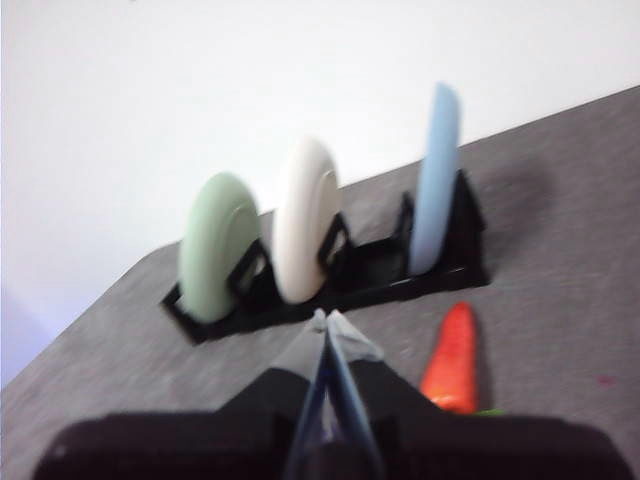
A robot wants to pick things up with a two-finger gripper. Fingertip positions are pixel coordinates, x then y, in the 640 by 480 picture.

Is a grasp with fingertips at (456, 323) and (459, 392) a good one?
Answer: No

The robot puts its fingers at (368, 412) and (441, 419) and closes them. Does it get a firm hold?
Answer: No

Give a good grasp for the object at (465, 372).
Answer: [[420, 375], [493, 357]]

